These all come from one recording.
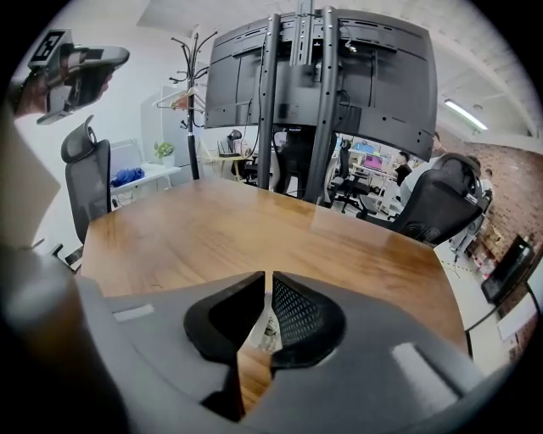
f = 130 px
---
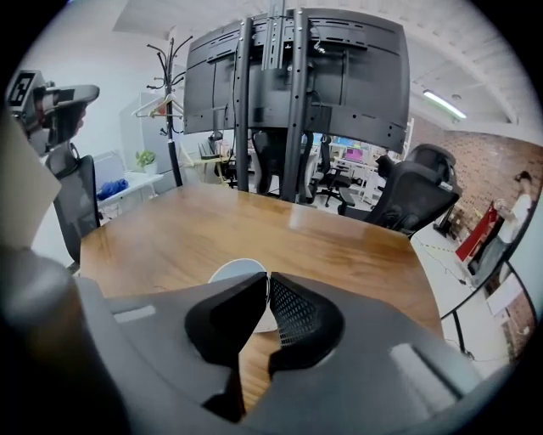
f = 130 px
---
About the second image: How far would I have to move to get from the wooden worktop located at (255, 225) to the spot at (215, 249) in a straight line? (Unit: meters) roughly 0.12 m
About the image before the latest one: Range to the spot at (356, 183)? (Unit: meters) It's 1.94 m away.
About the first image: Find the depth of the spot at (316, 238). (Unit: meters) Depth: 0.27 m.
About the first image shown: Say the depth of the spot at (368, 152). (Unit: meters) About 2.16 m from the camera.
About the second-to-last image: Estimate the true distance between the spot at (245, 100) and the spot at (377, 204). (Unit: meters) Straight line: 3.16 m.
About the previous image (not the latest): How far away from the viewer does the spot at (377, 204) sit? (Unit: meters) 2.38 m, roughly.
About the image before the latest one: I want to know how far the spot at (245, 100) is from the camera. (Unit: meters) 0.50 m, roughly.
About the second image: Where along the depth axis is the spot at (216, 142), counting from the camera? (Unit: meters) 1.84 m or so.
